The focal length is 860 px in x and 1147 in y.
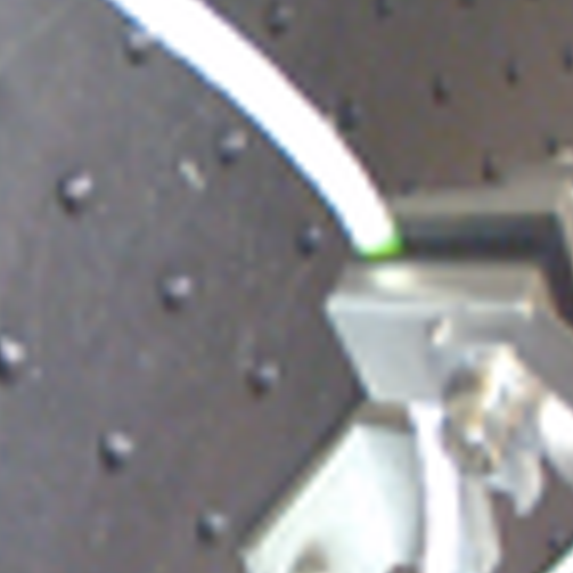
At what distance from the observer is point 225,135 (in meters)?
0.17

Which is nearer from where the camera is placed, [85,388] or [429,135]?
[85,388]

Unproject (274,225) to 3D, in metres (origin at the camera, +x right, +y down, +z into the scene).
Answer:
(-0.003, -0.010, 0.177)

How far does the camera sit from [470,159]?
0.743 feet

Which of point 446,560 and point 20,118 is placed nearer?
point 20,118

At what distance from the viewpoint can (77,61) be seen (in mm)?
146

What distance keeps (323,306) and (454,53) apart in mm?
71

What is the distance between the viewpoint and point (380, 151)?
0.20 meters

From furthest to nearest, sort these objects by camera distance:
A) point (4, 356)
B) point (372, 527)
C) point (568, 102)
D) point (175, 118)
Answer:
point (568, 102), point (372, 527), point (175, 118), point (4, 356)

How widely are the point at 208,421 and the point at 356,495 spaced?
0.04 m

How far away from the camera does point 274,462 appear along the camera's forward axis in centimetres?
17.8

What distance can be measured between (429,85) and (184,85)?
7.7cm

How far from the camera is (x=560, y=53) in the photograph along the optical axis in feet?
0.86

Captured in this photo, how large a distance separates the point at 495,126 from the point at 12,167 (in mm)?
144

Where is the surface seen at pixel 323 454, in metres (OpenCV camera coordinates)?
(0.008, 0.028, 0.187)

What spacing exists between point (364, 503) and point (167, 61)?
0.09 m

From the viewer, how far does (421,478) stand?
0.598 ft

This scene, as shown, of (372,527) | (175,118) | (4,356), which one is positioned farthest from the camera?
(372,527)

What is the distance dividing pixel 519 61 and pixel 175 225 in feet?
0.43

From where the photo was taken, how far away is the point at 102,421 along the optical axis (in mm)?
149

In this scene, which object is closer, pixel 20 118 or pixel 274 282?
pixel 20 118

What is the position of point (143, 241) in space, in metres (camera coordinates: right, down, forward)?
(-0.026, -0.006, 0.155)

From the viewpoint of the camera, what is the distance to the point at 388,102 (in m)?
0.20
